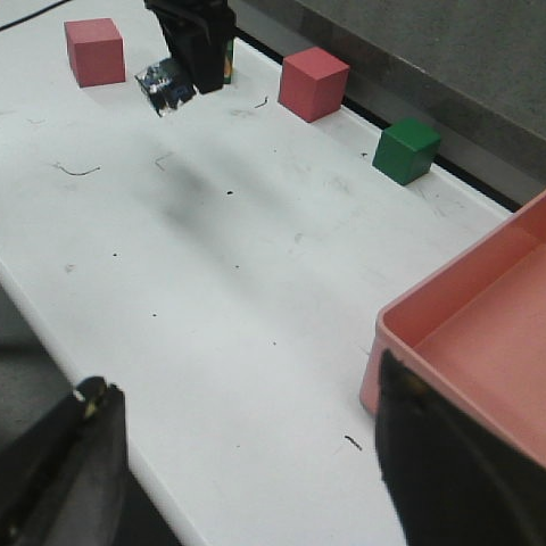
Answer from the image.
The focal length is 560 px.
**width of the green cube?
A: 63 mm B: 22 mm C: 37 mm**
A

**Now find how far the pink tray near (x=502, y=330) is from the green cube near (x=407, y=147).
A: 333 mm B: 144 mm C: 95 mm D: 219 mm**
D

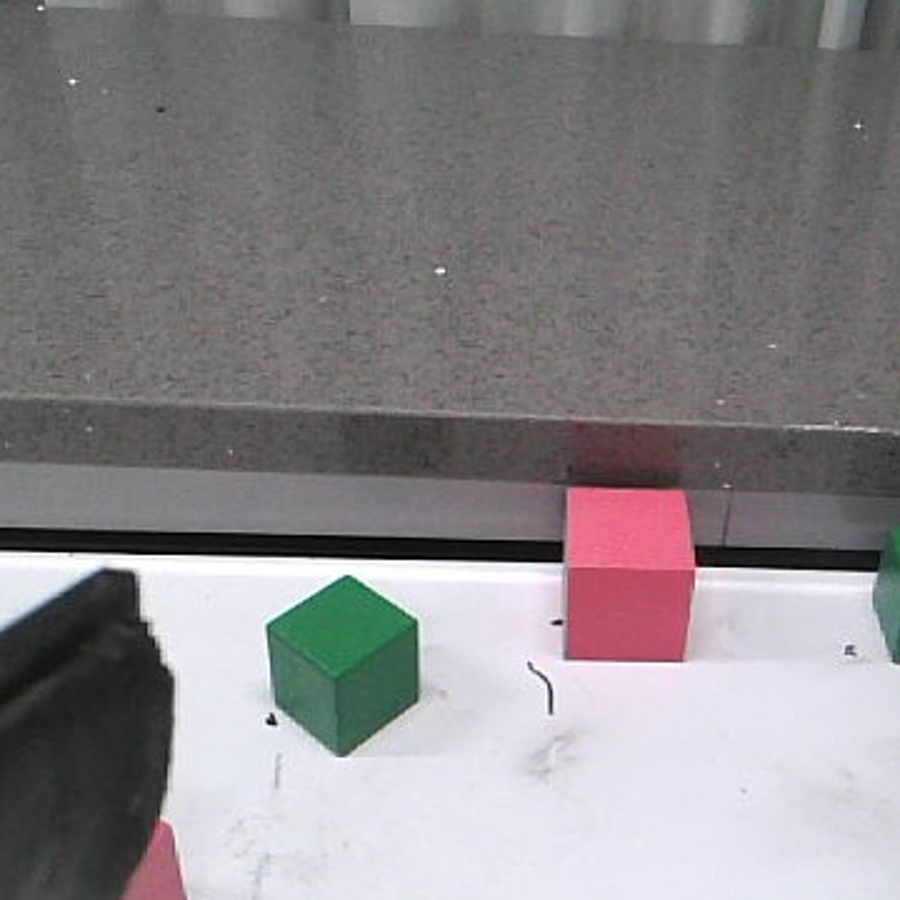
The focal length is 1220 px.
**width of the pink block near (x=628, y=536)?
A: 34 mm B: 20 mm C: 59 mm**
C

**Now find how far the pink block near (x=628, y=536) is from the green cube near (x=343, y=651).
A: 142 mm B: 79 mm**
A

